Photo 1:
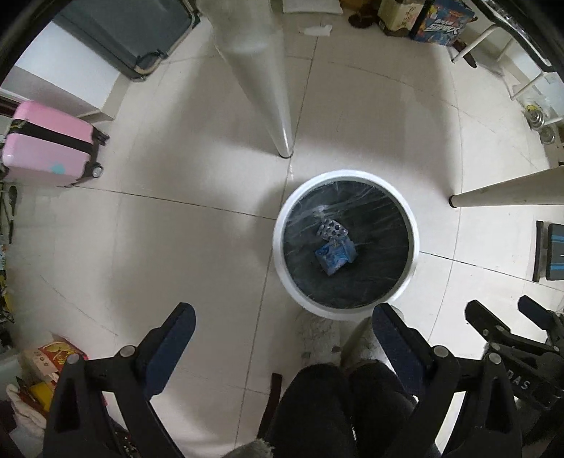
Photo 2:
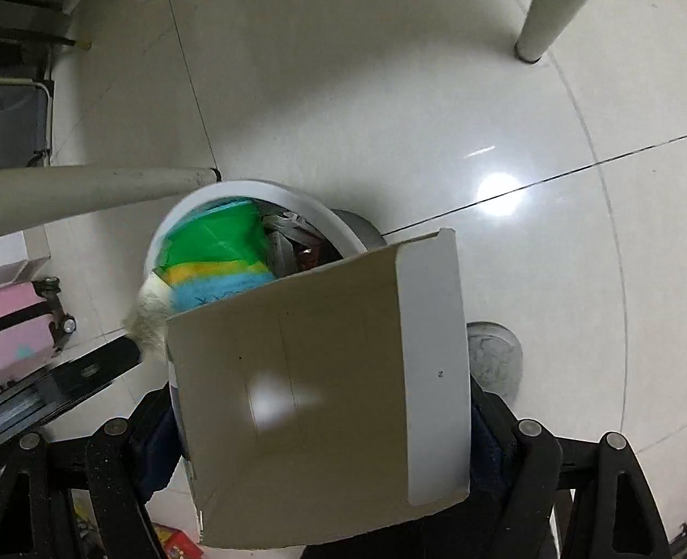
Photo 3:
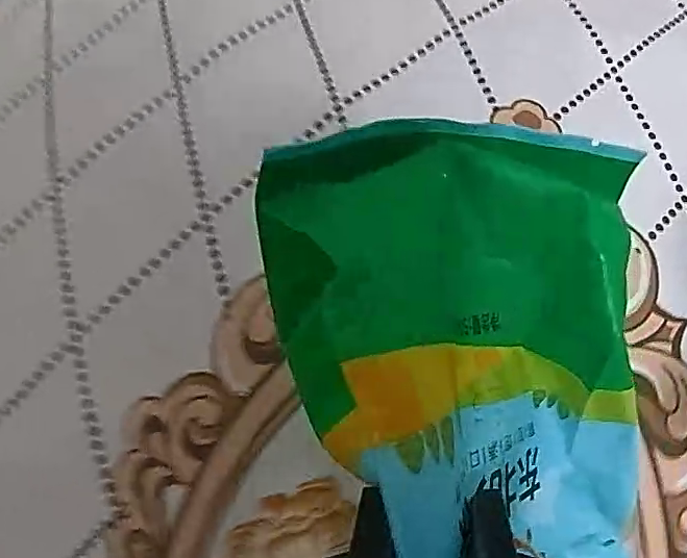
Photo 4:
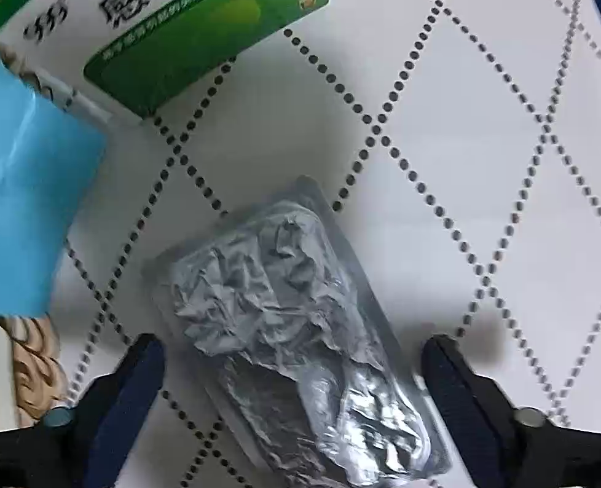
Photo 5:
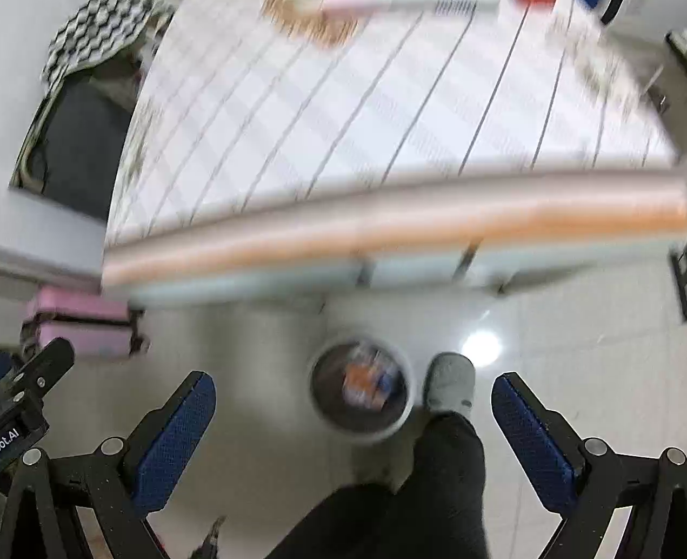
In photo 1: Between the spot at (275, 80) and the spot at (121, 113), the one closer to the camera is the spot at (275, 80).
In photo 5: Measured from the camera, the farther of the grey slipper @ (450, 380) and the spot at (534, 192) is the grey slipper @ (450, 380).
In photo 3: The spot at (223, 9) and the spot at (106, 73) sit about 66 millimeters from each other.
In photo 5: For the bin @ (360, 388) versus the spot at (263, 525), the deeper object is the spot at (263, 525).
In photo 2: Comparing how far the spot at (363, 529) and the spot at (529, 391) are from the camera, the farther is the spot at (529, 391).
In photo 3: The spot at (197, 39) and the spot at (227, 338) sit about 154 millimeters from each other.
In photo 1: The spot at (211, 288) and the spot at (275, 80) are 543 millimeters apart.
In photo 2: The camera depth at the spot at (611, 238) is 324 millimeters.
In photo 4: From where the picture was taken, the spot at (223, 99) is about 117 millimeters away.
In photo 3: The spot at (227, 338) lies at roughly 242 millimeters from the camera.
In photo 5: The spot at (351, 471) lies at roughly 880 millimeters from the camera.
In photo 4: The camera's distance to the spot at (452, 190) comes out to 116 millimeters.
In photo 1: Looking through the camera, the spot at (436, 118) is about 607 millimeters away.
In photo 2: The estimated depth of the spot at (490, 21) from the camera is 302 millimeters.
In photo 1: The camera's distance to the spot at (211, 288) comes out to 595 millimeters.
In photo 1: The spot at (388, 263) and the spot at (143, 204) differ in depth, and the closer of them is the spot at (388, 263).
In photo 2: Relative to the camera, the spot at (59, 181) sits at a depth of 245 millimeters.
